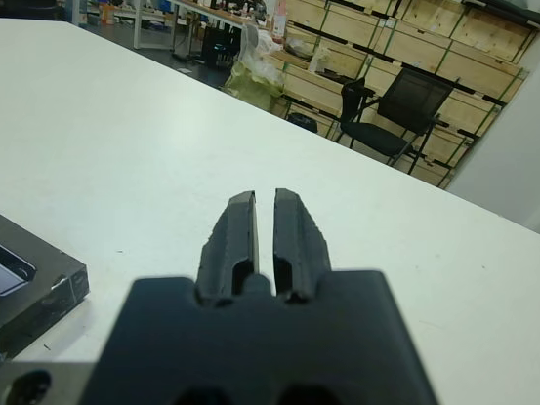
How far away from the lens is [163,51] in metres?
3.694

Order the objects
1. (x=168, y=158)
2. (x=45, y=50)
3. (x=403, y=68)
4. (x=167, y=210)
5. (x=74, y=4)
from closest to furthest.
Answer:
(x=167, y=210), (x=168, y=158), (x=45, y=50), (x=403, y=68), (x=74, y=4)

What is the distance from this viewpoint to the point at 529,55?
6.762 ft

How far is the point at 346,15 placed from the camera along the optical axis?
2.580m

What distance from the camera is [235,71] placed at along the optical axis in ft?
7.571

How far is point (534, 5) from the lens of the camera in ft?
7.022

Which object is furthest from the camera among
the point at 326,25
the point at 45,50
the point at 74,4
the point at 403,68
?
the point at 74,4

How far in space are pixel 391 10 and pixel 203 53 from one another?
246.6 cm

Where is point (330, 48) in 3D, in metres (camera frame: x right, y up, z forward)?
(0.558, 1.422, 2.715)

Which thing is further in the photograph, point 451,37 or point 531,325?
point 451,37

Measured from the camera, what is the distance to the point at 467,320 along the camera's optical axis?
27.2 cm

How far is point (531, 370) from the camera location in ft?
0.797

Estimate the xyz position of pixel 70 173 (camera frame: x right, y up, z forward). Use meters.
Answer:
(-0.190, 0.028, 0.274)

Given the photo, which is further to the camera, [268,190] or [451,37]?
[451,37]

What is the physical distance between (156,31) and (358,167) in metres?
5.021

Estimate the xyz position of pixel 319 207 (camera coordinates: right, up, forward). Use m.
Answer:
(0.062, -0.006, 0.363)

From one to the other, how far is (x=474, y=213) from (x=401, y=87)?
6.562 feet

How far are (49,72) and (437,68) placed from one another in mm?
2542

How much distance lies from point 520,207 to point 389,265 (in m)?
2.613

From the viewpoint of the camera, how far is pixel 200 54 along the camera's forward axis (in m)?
3.980

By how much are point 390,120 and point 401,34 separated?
25.95 inches

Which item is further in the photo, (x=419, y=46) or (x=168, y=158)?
(x=419, y=46)

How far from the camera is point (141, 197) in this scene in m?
0.275
